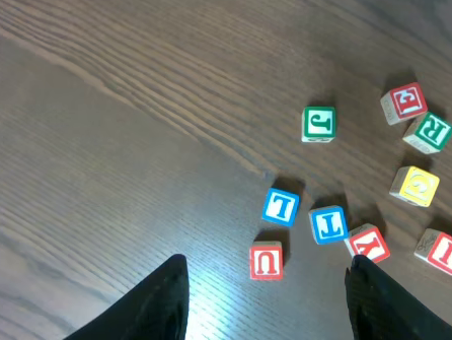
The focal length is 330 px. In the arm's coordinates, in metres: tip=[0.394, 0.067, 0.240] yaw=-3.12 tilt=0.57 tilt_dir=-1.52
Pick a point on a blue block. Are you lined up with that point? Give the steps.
Blue block: at (281, 203)
Spot straight below the gripper: (266, 220)
Gap right in the image ≈ 0.014 m
Gap up in the image ≈ 0.016 m
Image right, in the arm's axes = (cos(yaw), sin(yaw)) = (cos(-3.12), sin(-3.12)) = (-1.000, -0.022)
Image up, in the arm's axes = (-sin(yaw), cos(yaw)) = (0.022, -1.000)
Move = gap right × image right + gap up × image up = 0.014 × (-1.000, -0.022) + 0.016 × (0.022, -1.000) = (-0.014, -0.016) m
Goal = tip + move = (0.394, 0.067) + (-0.014, -0.016) = (0.380, 0.051) m
Distance to move = √((-0.014)² + (-0.016)²) = 0.021 m
Lined up (within 0.02 m)? 0.021 ≥ 0.02, so no
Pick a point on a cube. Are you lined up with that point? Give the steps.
Cube: at (415, 187)
Spot straight below the gripper: (266, 220)
Gap right in the image ≈ 0.140 m
Gap up in the image ≈ 0.033 m
Image right, in the arm's axes = (cos(yaw), sin(yaw)) = (cos(-3.12), sin(-3.12)) = (-1.000, -0.022)
Image up, in the arm's axes = (-sin(yaw), cos(yaw)) = (0.022, -1.000)
Move = gap right × image right + gap up × image up = 0.140 × (-1.000, -0.022) + 0.033 × (0.022, -1.000) = (-0.139, -0.036) m
Goal = tip + move = (0.394, 0.067) + (-0.139, -0.036) = (0.255, 0.031) m
Distance to move = √((-0.139)² + (-0.036)²) = 0.144 m
Lined up (within 0.02 m)? 0.144 ≥ 0.02, so no
